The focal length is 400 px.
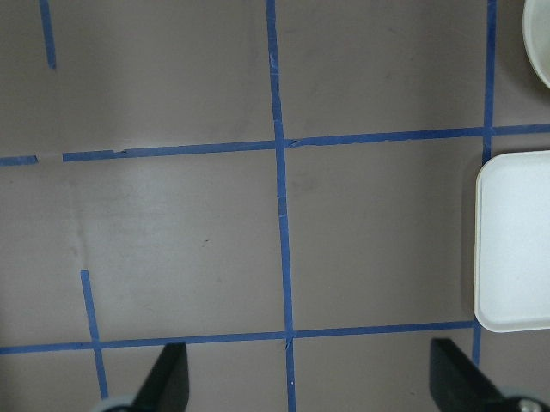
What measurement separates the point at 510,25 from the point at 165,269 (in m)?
0.48

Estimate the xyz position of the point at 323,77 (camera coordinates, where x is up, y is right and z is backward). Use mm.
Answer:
(143, 52, -445)

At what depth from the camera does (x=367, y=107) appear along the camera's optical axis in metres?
0.45

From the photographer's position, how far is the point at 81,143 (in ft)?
1.50

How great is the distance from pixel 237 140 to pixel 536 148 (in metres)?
0.35

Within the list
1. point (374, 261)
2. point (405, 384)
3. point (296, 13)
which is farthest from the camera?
point (405, 384)

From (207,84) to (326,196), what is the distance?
0.611 ft

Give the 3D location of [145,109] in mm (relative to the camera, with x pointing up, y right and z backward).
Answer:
(109, -148, -451)

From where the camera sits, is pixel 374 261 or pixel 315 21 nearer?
pixel 315 21

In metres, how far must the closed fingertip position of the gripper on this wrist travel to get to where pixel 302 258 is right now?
0.33

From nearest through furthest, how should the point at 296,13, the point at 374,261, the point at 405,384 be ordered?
the point at 296,13, the point at 374,261, the point at 405,384

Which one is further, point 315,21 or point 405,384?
point 405,384

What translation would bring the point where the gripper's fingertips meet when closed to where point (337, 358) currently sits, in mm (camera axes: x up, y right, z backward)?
(-139, 66, -355)

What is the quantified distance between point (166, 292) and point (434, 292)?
333mm

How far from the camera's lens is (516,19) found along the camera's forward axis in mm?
431

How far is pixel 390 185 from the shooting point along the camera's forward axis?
47.0cm

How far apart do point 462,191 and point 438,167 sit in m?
0.04

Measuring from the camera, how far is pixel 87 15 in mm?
431

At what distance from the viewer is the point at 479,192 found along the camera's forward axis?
0.47 m

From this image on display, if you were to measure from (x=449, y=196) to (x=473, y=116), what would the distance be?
0.309 ft

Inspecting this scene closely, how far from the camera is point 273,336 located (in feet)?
1.67

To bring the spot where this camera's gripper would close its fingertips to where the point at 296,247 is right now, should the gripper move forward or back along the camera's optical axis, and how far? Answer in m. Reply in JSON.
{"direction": "forward", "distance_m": 0.325}

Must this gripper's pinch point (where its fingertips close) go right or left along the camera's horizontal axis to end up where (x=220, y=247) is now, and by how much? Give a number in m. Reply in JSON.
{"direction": "left", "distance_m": 0.080}

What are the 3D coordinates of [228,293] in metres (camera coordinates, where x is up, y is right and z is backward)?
(-0.108, -0.060, -0.497)

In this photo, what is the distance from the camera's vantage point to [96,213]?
1.559ft

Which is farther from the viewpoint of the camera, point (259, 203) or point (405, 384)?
point (405, 384)

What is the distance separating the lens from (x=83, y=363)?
51.6 centimetres
